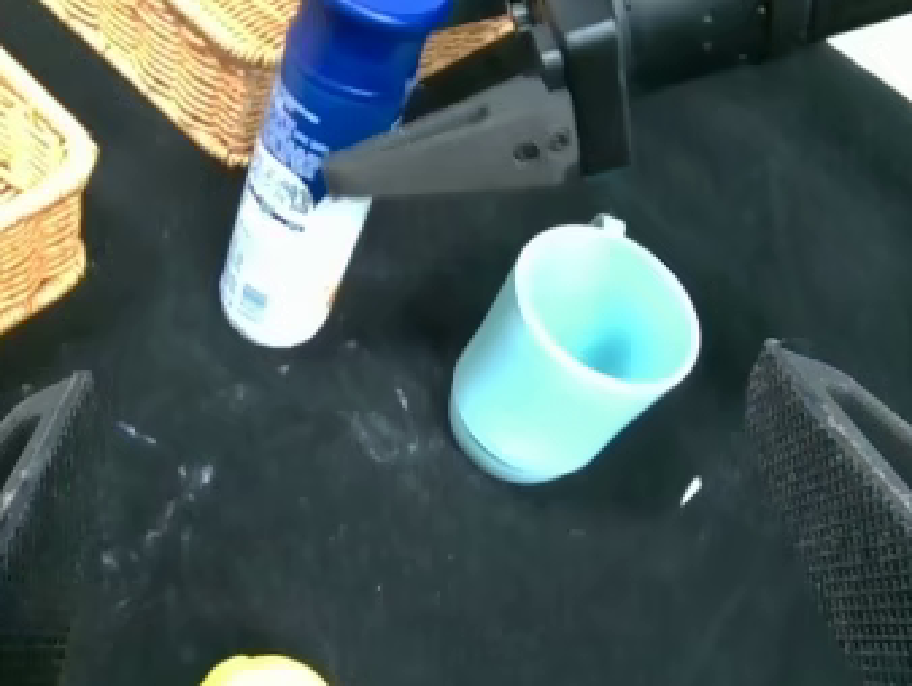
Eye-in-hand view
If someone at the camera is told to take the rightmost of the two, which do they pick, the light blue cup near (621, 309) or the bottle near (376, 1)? the light blue cup
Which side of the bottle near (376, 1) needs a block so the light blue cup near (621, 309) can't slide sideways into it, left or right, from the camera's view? right
